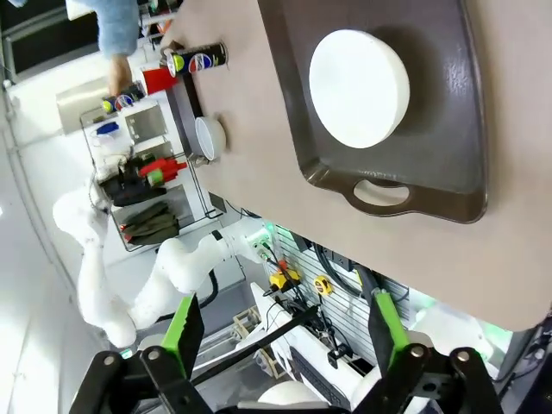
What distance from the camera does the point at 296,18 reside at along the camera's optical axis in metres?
0.36

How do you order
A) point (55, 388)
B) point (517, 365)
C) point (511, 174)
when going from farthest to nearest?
point (55, 388) → point (517, 365) → point (511, 174)

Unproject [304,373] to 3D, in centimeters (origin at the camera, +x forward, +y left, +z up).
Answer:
(137.7, -11.7, -77.2)

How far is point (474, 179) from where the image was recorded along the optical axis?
0.25 m

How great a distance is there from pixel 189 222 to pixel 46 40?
3.56m

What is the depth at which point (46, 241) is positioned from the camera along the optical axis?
10.852 feet

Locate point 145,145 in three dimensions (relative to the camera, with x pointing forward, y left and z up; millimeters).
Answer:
(4011, 1880, 954)

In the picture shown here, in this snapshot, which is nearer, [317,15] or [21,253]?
[317,15]

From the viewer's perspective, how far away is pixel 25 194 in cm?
306.4

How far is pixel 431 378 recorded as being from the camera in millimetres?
86

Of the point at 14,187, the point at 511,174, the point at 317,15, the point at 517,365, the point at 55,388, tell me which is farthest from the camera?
the point at 14,187

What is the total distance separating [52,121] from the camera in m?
3.26

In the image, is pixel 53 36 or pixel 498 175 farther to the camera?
pixel 53 36

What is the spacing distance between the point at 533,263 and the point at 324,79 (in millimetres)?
268

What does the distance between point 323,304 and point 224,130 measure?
2.076 feet

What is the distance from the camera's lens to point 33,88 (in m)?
3.01

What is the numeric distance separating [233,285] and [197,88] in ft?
15.31

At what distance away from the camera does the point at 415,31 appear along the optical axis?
234 mm

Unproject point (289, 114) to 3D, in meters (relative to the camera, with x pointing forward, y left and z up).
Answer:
(0.429, -0.012, 0.141)

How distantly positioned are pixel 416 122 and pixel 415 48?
0.242 feet

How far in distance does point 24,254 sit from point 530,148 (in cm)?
402.3

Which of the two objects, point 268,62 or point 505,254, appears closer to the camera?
point 505,254

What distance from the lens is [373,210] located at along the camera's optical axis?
0.34m
